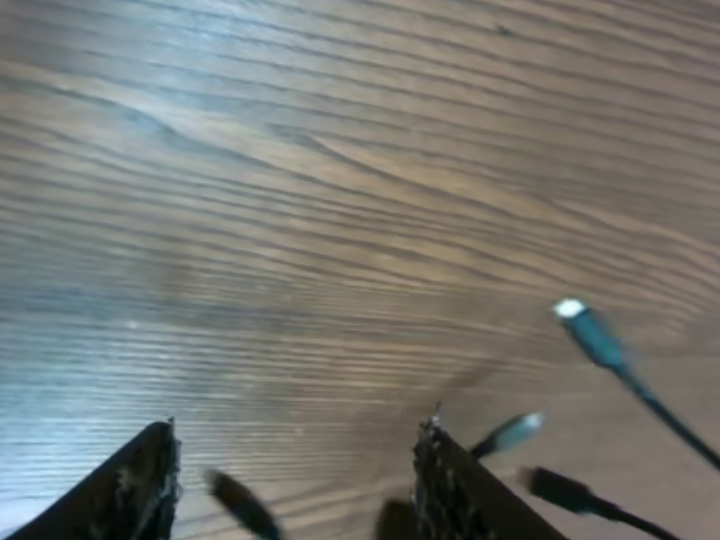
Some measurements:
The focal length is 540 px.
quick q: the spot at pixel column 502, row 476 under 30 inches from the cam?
yes
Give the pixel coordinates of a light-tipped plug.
column 573, row 314
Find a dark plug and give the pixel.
column 560, row 492
